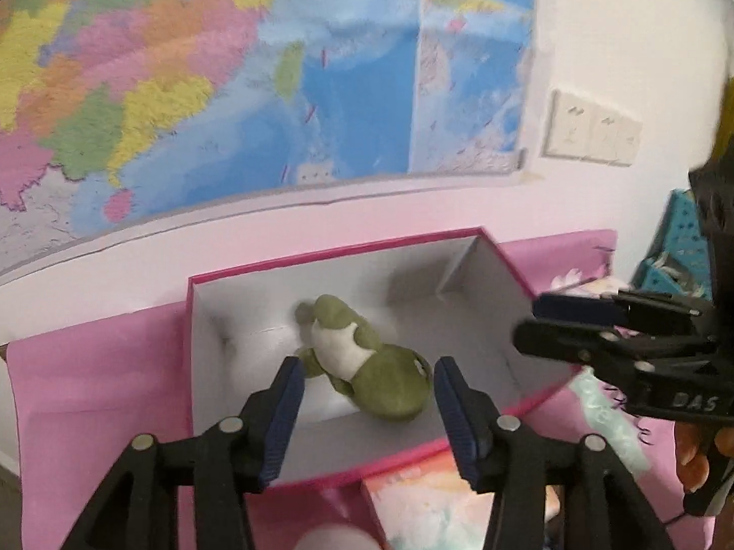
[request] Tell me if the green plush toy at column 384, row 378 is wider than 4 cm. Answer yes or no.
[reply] Yes.
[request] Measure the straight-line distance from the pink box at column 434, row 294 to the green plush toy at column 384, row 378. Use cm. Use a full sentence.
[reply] From the pink box at column 434, row 294 to the green plush toy at column 384, row 378 it is 15.0 cm.
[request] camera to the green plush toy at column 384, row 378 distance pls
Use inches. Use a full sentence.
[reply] The distance between the lens and the green plush toy at column 384, row 378 is 8.9 in.
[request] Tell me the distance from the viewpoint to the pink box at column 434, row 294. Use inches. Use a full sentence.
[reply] Measured from the camera, the pink box at column 434, row 294 is 13.7 in away.
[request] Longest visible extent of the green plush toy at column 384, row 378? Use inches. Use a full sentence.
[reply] The real-world length of the green plush toy at column 384, row 378 comes to approximately 4.3 in.
